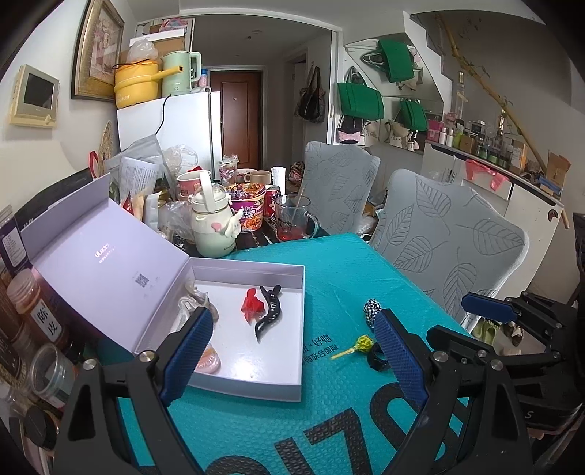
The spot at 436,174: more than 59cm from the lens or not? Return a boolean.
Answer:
True
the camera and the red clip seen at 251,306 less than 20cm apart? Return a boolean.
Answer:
False
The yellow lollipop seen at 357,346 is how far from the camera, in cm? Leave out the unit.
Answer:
30
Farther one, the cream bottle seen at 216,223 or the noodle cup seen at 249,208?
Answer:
noodle cup
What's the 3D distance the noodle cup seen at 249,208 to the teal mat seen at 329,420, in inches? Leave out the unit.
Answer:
20
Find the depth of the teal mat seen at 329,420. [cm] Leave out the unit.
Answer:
22
